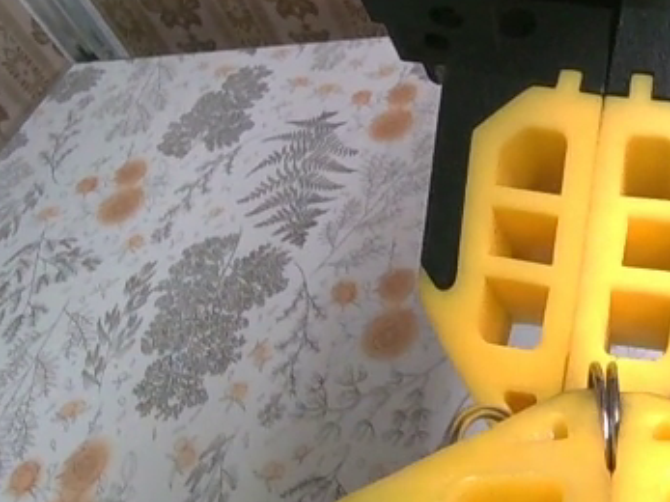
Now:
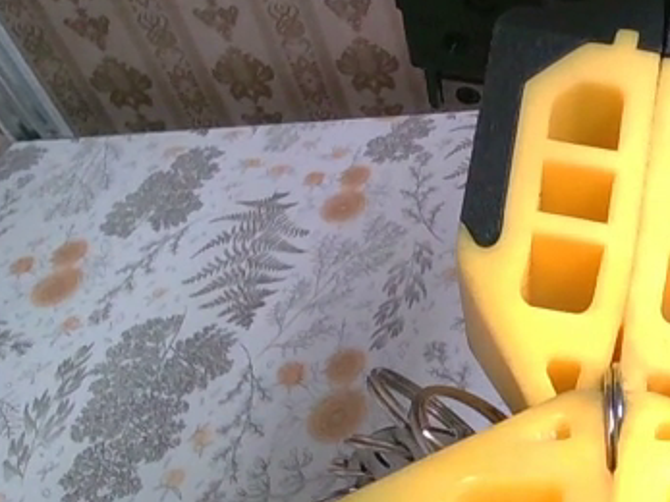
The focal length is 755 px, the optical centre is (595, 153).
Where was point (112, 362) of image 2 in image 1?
[175, 278]
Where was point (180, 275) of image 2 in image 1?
[235, 194]
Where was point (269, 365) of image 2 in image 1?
[322, 284]
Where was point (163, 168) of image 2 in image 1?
[214, 88]
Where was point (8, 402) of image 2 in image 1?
[83, 315]
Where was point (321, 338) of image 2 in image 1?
[372, 258]
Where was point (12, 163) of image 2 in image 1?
[73, 84]
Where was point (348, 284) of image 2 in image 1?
[397, 204]
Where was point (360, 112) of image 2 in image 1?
hidden
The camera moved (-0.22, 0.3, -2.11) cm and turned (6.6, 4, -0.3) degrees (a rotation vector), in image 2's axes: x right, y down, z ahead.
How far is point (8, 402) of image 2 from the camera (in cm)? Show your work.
In image 1: (83, 315)
Lens distortion: too large to triangulate
Estimated depth ≈ 53.6 cm
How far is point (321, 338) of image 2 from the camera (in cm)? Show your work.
In image 1: (372, 258)
Lens distortion: small
With the camera's turn undone = (372, 258) rotated by (-6.6, -4, 0.3) degrees = (307, 351)
Disparity in x = 307 - 321 = -14 px
Pixels from centre = 307 - 595 = -288 px
Depth = (focal length × move right - pixels from centre × move ahead) / disparity = (755 × (-0.22) - (-288) × (-2.11)) / (-14) = (-166.1 - 607.68) / (-14) = -773.78 / (-14) = 55.3 cm
